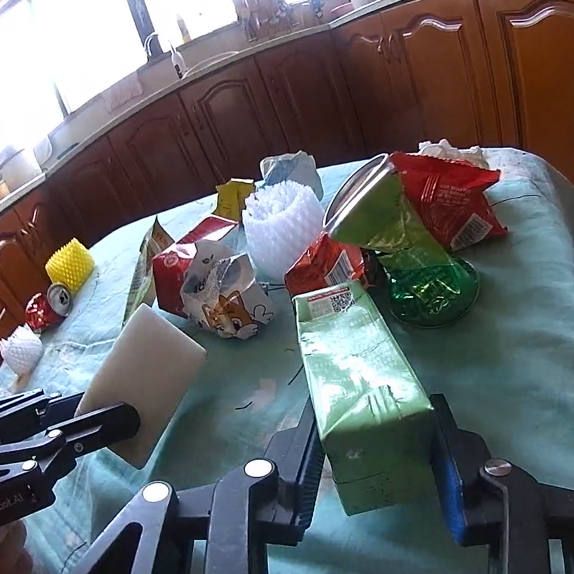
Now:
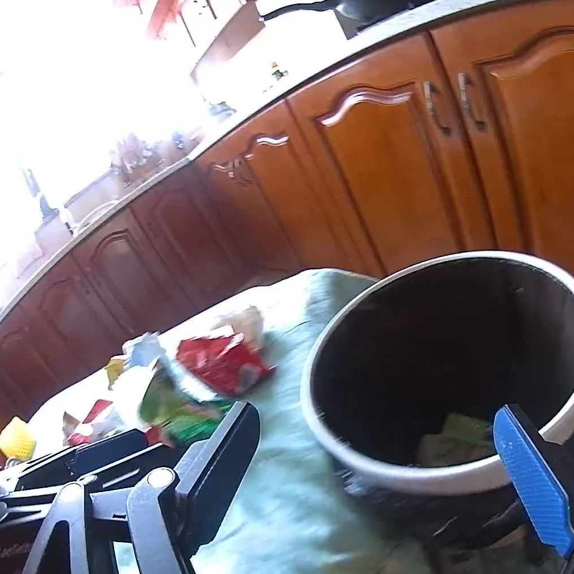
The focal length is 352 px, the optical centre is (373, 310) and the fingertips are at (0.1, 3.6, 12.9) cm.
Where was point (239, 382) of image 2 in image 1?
[458, 234]
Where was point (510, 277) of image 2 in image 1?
out of view
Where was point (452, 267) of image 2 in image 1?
out of view
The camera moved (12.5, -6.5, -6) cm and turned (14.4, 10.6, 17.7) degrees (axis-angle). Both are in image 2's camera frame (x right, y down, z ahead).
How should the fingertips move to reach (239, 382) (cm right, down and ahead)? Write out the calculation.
In image 1: (458, 234)
Lens distortion: too large to triangulate
Estimated depth ≈ 28.9 cm
Right of the camera ≈ -11.8 cm
Down from the camera ≈ 6.3 cm
Offset = (right, down, depth) − fingertips = (-11.8, 6.3, 28.9) − (0.1, 3.6, 12.9) = (-11.9, 2.7, 16.0) cm
Between the fingers? no
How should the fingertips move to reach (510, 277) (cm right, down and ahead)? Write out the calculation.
In image 1: out of view, so can't triangulate
Estimated depth ≈ 26.8 cm
Right of the camera ≈ 11.1 cm
Down from the camera ≈ -2.7 cm
Offset = (right, down, depth) − fingertips = (11.1, -2.7, 26.8) − (0.1, 3.6, 12.9) = (11.0, -6.3, 13.9) cm
Between the fingers? no
